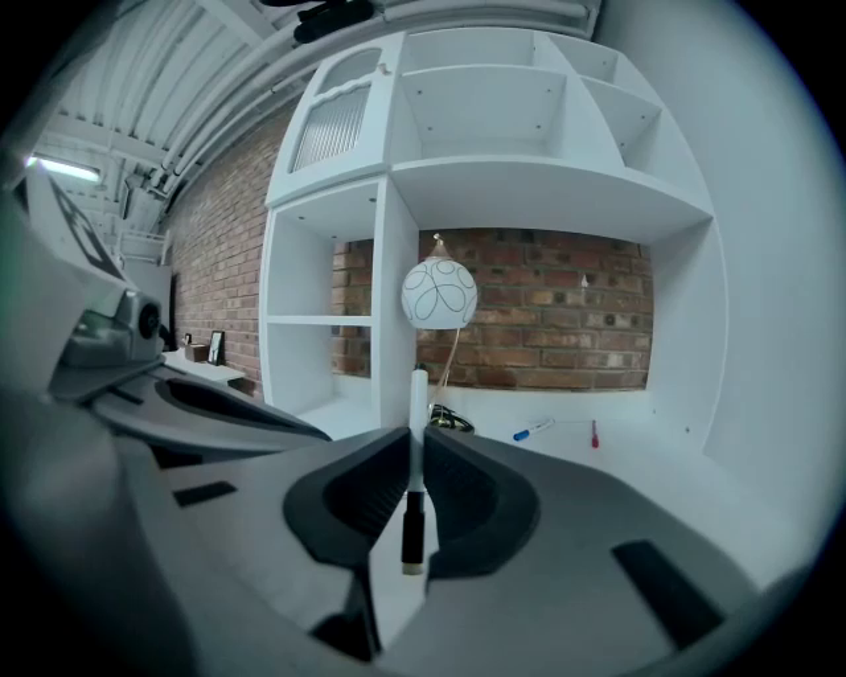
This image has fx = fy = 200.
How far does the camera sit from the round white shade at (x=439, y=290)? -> 0.289 metres
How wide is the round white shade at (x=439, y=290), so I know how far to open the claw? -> 0.118 metres
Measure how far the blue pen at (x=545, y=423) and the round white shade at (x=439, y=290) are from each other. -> 0.429 metres
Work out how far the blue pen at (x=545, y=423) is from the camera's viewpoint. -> 0.426 metres
